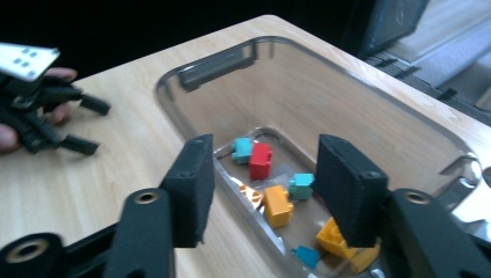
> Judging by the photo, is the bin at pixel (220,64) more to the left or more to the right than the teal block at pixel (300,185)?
left
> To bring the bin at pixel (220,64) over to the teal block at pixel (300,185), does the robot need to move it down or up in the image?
down
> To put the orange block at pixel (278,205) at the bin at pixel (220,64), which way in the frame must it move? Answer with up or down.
up
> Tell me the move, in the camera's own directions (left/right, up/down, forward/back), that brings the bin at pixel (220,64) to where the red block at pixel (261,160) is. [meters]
right by 0.045 m / down by 0.106 m / forward by 0.014 m
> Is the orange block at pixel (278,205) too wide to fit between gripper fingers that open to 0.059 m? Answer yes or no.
no
